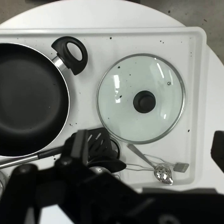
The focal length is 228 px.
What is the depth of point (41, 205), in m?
0.109
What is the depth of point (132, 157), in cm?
68.2
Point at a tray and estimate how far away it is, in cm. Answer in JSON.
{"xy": [200, 93], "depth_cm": 64.8}
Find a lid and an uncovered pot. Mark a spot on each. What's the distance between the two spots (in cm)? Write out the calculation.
Lid: pixel (122, 109), depth ~ 63.9 cm
Uncovered pot: pixel (10, 98), depth ~ 58.9 cm
Gap in the image plane ~ 29.4 cm
Depth gap = 63.9 - 58.9 = 5.0 cm
Straight-line distance = sqrt(gap in the image plane**2 + depth gap**2) = sqrt(29.4**2 + 5.0**2) = 29.8 cm
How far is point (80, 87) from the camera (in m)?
0.610
